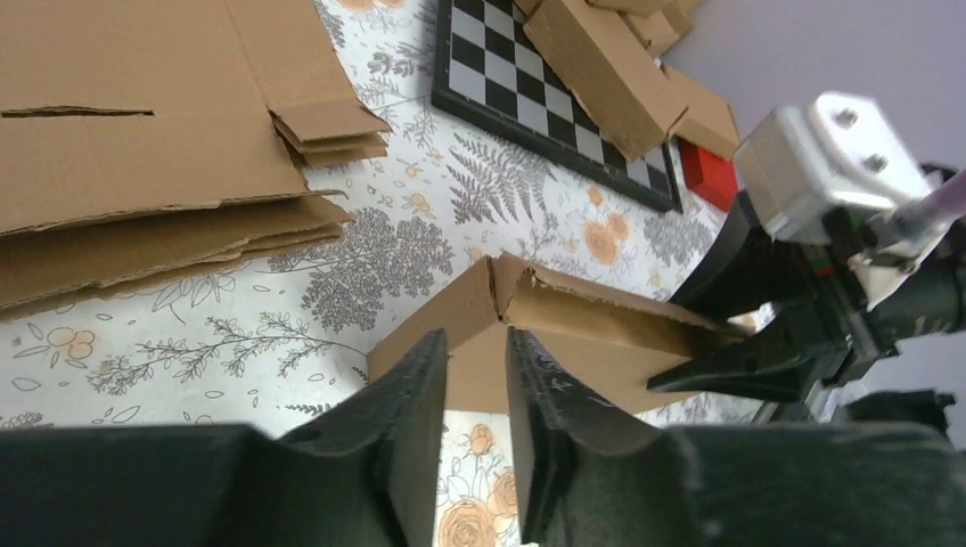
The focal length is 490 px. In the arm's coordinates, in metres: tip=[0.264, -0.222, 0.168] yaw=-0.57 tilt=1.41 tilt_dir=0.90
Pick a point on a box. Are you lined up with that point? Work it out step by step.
Box: at (588, 46)
Spot straight below the gripper: (322, 432)
Error right in the image ≈ 0.174 m
Error up in the image ≈ 0.372 m
Image right, in the arm's axes = (cos(yaw), sin(yaw)) = (cos(-0.57), sin(-0.57)) = (0.842, -0.540)
Image up, in the arm's axes = (-sin(yaw), cos(yaw)) = (0.540, 0.842)
Move = error right * image right + error up * image up = 0.174 * (0.842, -0.540) + 0.372 * (0.540, 0.842) = (0.347, 0.219) m
Target = tip + move = (0.264, -0.222) + (0.347, 0.219) = (0.611, -0.003) m
Distance to move = sqrt(0.347^2 + 0.219^2) = 0.410 m
Lined up (within 0.02 m)? 0.410 >= 0.02, so no
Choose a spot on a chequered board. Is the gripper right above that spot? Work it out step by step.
Chequered board: at (498, 88)
Spot straight below the gripper: (322, 432)
Error right in the image ≈ 0.099 m
Error up in the image ≈ 0.309 m
Image right, in the arm's axes = (cos(yaw), sin(yaw)) = (cos(-0.57), sin(-0.57)) = (0.842, -0.540)
Image up, in the arm's axes = (-sin(yaw), cos(yaw)) = (0.540, 0.842)
Move = error right * image right + error up * image up = 0.099 * (0.842, -0.540) + 0.309 * (0.540, 0.842) = (0.250, 0.207) m
Target = tip + move = (0.264, -0.222) + (0.250, 0.207) = (0.514, -0.015) m
Distance to move = sqrt(0.250^2 + 0.207^2) = 0.325 m
Lined up (within 0.02 m)? 0.325 >= 0.02, so no
